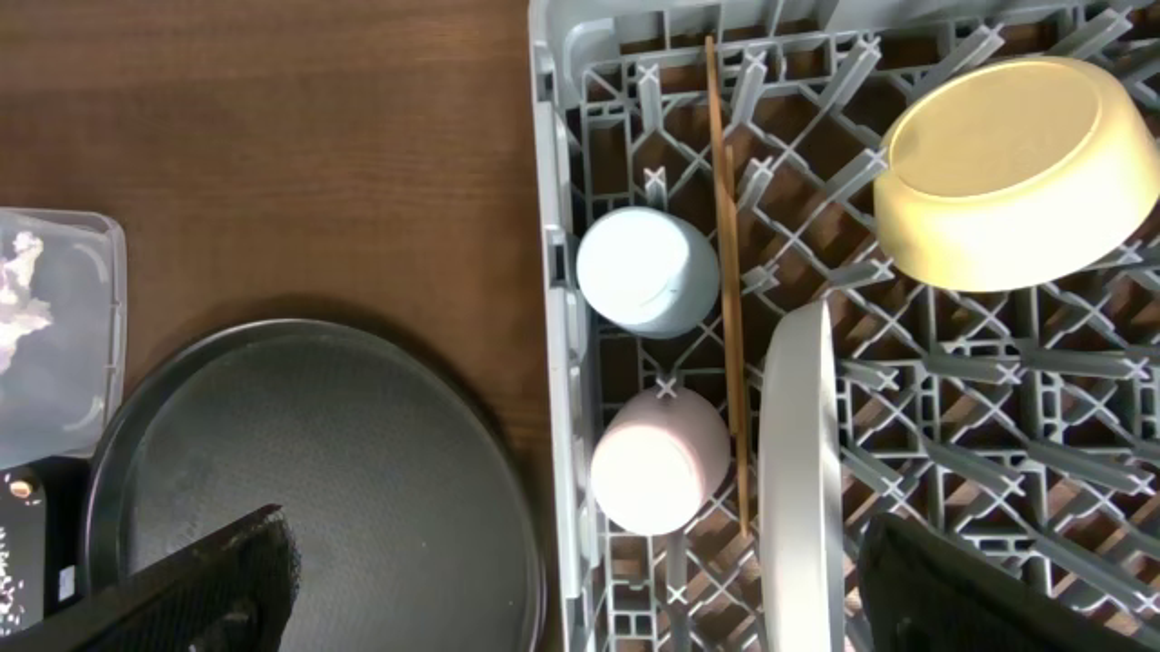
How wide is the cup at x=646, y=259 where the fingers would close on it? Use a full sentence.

In reality, the cup at x=646, y=259 is 60 millimeters wide.

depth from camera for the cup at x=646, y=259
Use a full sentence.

The depth of the cup at x=646, y=259 is 288 millimeters.

